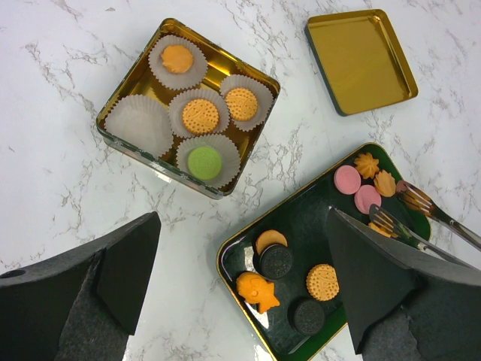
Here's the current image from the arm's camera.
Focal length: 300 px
> Which way — right or left — should the gripper move to line up with the round orange cookie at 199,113?
A) left
B) right
A
> Is the gripper to the left or right of the tray at 297,217 in the image?
A) right
B) left
B
> Up or down in the image: which way must the tray at 297,217 move to reach the round orange cookie?
A) up
B) down
A
